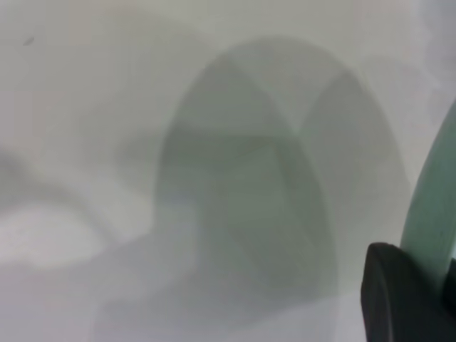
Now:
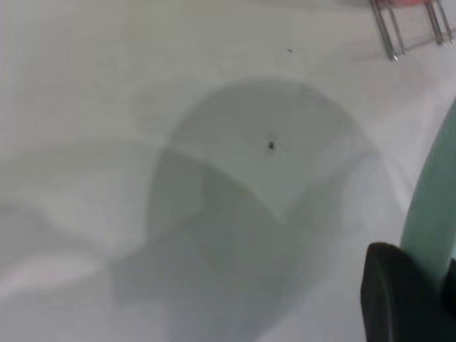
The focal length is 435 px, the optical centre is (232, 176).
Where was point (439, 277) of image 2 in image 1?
on the gripper
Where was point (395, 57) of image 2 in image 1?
out of view
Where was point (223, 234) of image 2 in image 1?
hidden
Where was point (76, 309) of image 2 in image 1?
[315, 325]
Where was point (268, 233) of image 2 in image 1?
hidden
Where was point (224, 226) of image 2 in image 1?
hidden
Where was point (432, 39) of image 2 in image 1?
out of view
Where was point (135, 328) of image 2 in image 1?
out of view
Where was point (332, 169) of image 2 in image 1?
out of view
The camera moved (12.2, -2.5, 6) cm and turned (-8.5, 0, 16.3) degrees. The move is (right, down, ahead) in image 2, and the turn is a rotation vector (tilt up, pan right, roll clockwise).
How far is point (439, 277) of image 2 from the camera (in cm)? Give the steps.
Match in image 1: it moves with the camera, so can't triangulate
Depth: about 10.3 cm
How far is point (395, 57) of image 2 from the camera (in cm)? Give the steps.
Match in image 1: out of view, so can't triangulate
Depth: about 34.9 cm
